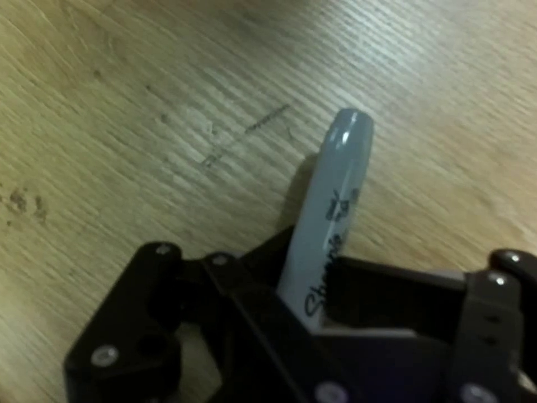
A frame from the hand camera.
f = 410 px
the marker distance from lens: 0.138 meters
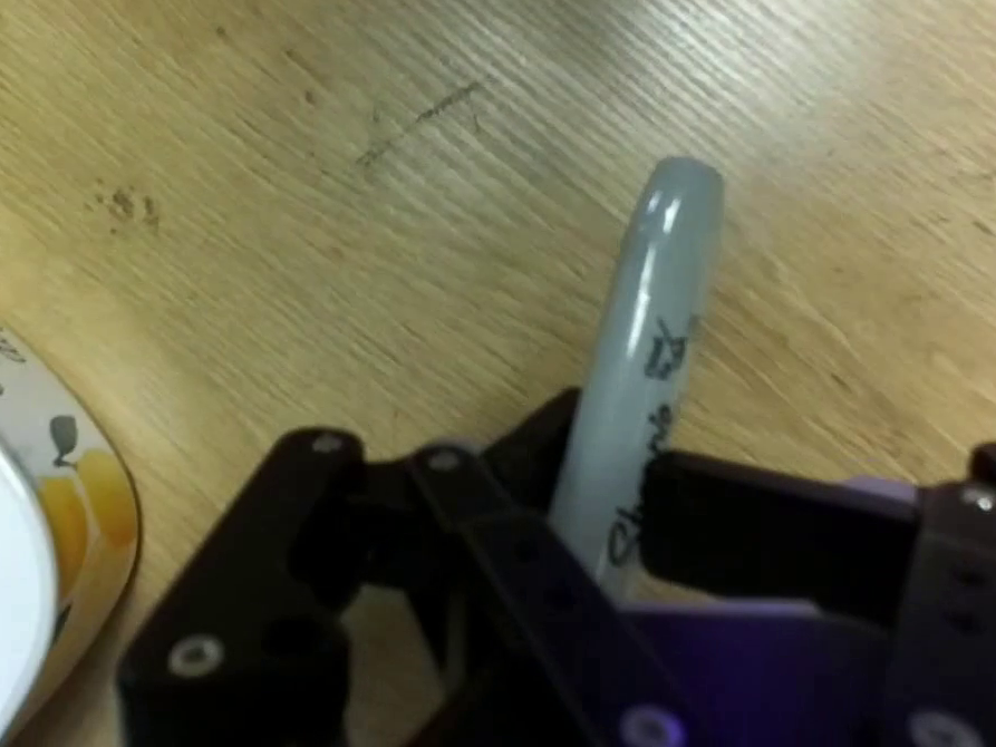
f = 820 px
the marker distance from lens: 0.138 meters
